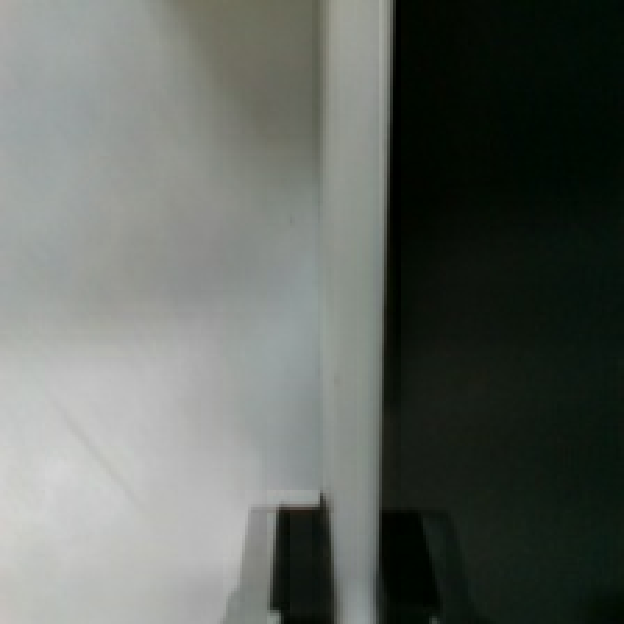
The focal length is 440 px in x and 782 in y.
**From where this photo was taken, how far away is the point at column 491, row 335 (m)? Number only.**
0.099

**Give me the range from the camera to the point at column 597, row 288. Give it in m. Number only.**
0.099

**Tell me how far into the scene the point at column 486, row 137 sits, measured from the camera. Give it in m. Number only.**
0.090

**From this vantage point, how far off is the point at column 394, row 135 (m)? Number only.**
0.094

**depth of the point at column 441, row 332
Give it in m. Number only.**
0.098

**What is the depth value of the point at column 408, row 416 (m)? Number only.**
0.103

